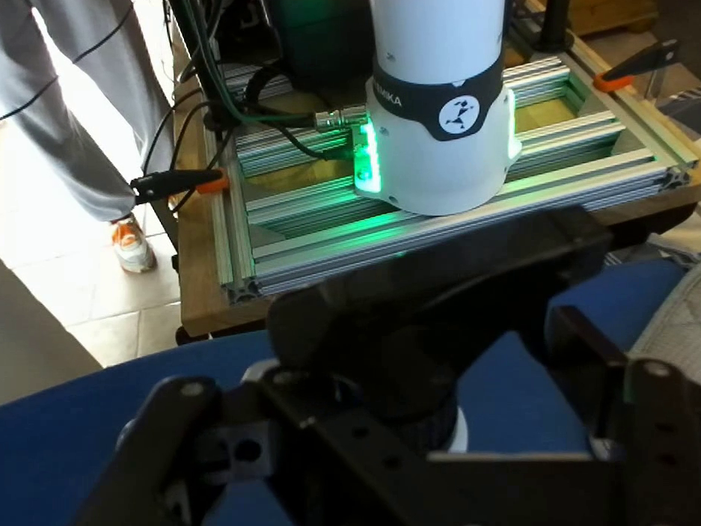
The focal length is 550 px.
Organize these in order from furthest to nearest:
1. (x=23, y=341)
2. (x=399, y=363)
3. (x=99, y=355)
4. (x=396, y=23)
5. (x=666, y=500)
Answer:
(x=99, y=355)
(x=23, y=341)
(x=396, y=23)
(x=399, y=363)
(x=666, y=500)

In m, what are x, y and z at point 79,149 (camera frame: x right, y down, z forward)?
(-0.799, -0.335, 1.611)

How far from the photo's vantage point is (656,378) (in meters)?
0.119

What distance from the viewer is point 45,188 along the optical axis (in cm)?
224.8

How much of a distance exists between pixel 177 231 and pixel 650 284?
515mm

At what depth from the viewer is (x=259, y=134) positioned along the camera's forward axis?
0.715 meters

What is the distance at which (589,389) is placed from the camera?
0.142m

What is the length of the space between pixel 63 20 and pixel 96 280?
3.050 ft

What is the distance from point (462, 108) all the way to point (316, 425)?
448 mm

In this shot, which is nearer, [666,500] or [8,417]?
[666,500]

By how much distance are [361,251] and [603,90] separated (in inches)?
15.44

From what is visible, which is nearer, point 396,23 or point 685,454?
point 685,454

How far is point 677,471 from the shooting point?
8.4 cm

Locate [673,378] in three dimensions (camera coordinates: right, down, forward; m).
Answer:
(0.070, 0.025, 0.120)

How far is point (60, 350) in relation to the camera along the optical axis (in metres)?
1.346

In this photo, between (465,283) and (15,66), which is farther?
(15,66)

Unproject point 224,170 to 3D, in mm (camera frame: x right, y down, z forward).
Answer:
(-154, -114, 672)

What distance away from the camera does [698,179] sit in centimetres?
62.9

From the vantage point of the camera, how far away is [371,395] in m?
0.129

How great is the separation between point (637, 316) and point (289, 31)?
0.549 meters

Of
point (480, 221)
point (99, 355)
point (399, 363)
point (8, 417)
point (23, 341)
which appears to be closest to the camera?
point (399, 363)

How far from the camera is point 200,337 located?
0.622 metres

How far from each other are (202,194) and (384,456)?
651 millimetres
